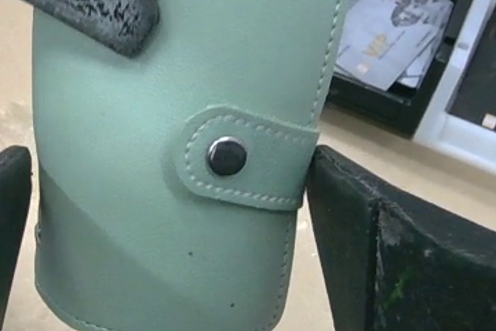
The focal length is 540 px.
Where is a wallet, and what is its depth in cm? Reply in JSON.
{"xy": [177, 148], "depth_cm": 12.0}
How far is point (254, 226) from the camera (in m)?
0.129
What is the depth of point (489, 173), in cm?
41.0
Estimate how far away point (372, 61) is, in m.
0.451
